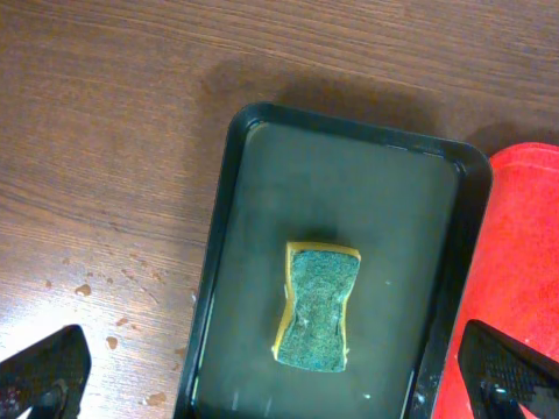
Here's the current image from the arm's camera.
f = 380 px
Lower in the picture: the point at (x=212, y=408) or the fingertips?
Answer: The point at (x=212, y=408).
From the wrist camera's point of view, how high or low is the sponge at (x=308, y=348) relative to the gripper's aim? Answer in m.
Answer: Down: 0.149 m.
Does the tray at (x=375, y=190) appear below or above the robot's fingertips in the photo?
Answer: Above.
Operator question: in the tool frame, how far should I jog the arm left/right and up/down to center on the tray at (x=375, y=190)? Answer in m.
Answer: Right: 0.079 m, down: 0.047 m.
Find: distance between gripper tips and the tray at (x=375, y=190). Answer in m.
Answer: 0.229 m.
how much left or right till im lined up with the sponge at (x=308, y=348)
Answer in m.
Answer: Right: 0.024 m.
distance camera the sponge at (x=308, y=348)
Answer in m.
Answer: 0.288 m.
